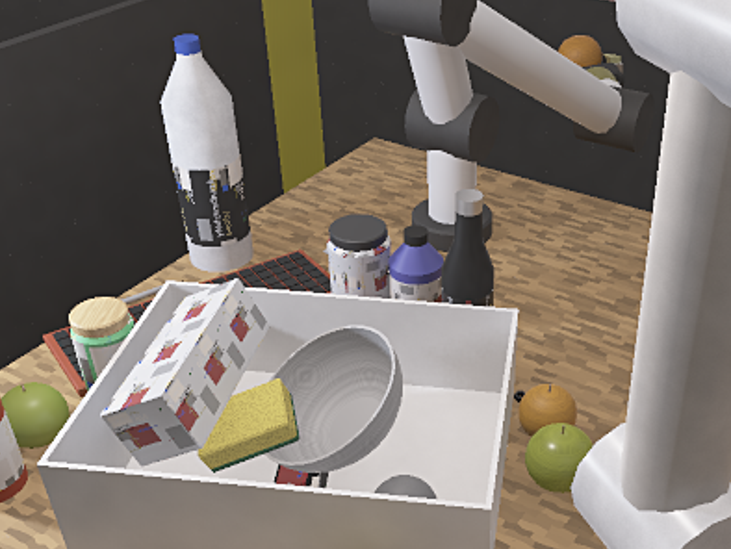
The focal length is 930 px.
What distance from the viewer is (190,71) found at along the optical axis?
1.203 m

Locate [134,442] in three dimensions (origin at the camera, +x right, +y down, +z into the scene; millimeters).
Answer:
(-207, 152, 861)

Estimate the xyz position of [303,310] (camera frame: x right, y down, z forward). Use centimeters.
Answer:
(-6.9, 4.2, 106.6)

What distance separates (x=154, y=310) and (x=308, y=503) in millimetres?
344

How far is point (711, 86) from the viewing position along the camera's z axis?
474mm

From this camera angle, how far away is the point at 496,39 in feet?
3.927

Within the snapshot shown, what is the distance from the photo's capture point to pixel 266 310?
1077 millimetres

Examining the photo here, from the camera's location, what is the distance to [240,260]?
4.378 feet

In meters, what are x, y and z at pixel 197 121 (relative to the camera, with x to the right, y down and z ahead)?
(-0.207, -0.189, 1.213)

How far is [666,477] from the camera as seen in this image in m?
0.628

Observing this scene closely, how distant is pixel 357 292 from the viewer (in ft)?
3.797

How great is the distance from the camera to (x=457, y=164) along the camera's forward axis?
1298 millimetres

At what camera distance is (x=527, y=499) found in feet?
3.050
